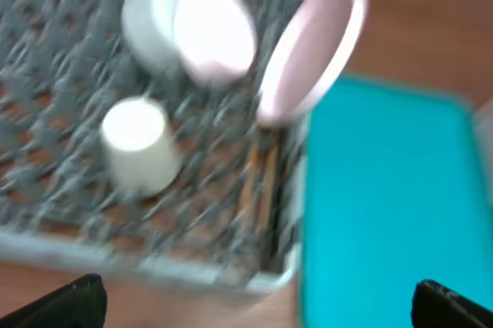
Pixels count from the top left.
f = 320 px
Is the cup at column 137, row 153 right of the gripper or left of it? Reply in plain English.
The cup at column 137, row 153 is positioned to the gripper's left.
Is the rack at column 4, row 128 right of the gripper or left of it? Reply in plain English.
The rack at column 4, row 128 is positioned to the gripper's left.
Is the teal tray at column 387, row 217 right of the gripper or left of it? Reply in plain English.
The teal tray at column 387, row 217 is positioned to the gripper's right.
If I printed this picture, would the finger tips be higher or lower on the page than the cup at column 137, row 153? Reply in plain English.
The finger tips are lower in the picture.
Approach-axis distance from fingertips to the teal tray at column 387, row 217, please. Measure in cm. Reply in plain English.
Counting only the direction the gripper points, the teal tray at column 387, row 217 is ahead of the jaw tips by 31.3 cm.
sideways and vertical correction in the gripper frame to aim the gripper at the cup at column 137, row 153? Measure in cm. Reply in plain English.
The alignment correction needed for the cup at column 137, row 153 in gripper coordinates is 11.5 cm left and 3.9 cm down.
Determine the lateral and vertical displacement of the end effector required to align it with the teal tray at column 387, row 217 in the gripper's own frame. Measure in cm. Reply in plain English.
To line the gripper up with the teal tray at column 387, row 217 in its own frame, it should move 18.1 cm right and 17.7 cm down.
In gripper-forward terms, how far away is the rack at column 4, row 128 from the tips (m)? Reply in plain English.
For the fingertips to be even with the rack at column 4, row 128, the arm must advance 0.298 m.
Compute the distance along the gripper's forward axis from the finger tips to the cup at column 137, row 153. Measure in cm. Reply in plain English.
Along the tool axis, the cup at column 137, row 153 sits beyond the tool tip by 20.9 cm.
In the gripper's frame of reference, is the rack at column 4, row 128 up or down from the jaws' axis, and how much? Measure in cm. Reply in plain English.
The gripper's vertical error to the rack at column 4, row 128, expressed in its own frame, is 4.2 cm down.
